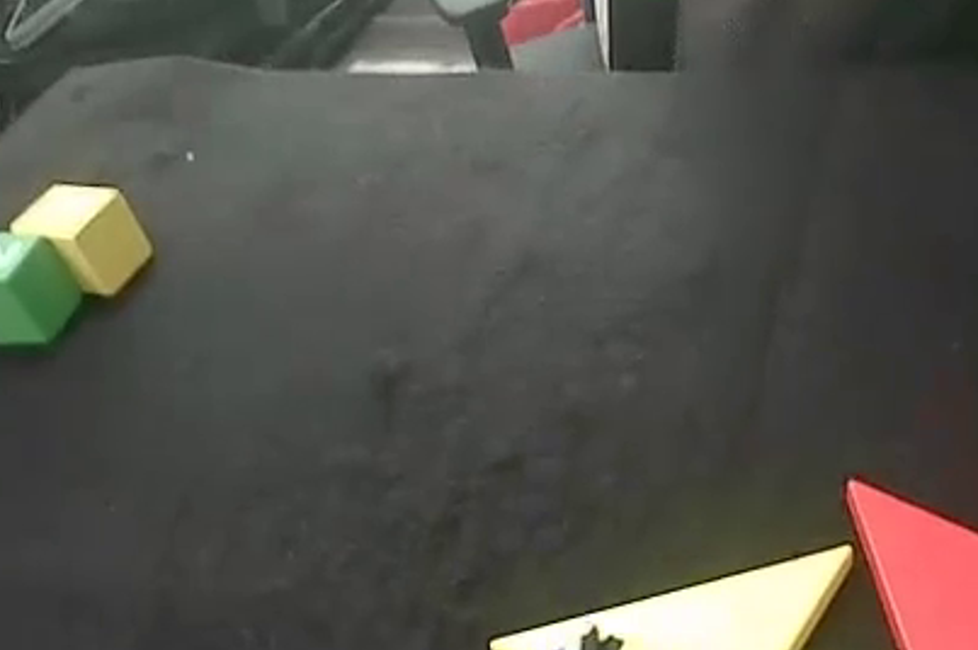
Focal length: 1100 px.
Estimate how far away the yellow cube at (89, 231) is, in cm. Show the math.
True size ≈ 3.3 cm
Opposite edges: (66, 260), (122, 193)
Apparent size = √((122 − 66)² + (260 − 193)²) = 87 px
Distance from the camera = focal length × true size ÷ apparent size = 1100 × 3.3 ÷ 87 = 41.7 cm
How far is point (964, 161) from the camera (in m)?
0.401
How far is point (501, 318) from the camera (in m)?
0.380
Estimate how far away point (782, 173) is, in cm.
41.2
